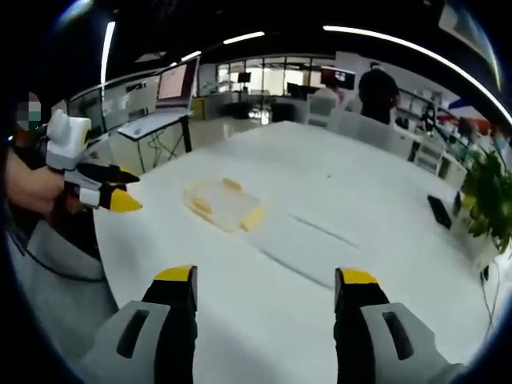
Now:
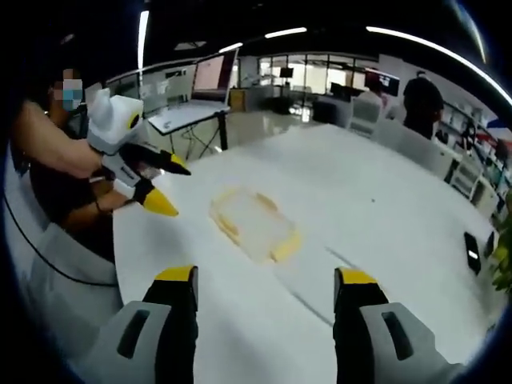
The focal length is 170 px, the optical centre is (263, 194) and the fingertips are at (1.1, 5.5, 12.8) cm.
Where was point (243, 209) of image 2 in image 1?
[213, 194]
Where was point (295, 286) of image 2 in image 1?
[267, 247]
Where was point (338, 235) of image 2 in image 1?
[302, 206]
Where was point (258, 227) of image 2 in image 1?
[228, 206]
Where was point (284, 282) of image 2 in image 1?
[256, 245]
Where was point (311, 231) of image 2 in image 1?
[276, 204]
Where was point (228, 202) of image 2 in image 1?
[199, 189]
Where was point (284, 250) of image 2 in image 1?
[253, 221]
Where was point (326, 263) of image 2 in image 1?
[294, 228]
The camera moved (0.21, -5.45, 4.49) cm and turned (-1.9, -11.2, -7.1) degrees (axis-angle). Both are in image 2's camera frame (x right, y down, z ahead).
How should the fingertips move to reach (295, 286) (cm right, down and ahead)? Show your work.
Same point in image 1: (267, 247)
Lens distortion: too large to triangulate
Depth ≈ 22.6 cm
Right of the camera ≈ 4.9 cm
Down from the camera ≈ 13.7 cm
Offset = (right, down, depth) - fingertips = (4.9, 13.7, 22.6) - (1.1, 5.5, 12.8) = (3.8, 8.2, 9.8) cm
Would closing now pinch that exact spot? no
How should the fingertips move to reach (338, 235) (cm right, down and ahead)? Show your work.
Same point in image 1: (302, 206)
Lens distortion: too large to triangulate
Depth ≈ 30.0 cm
Right of the camera ≈ 14.6 cm
Down from the camera ≈ 7.9 cm
Offset = (right, down, depth) - fingertips = (14.6, 7.9, 30.0) - (1.1, 5.5, 12.8) = (13.5, 2.4, 17.2) cm
Would closing now pinch that exact spot? no
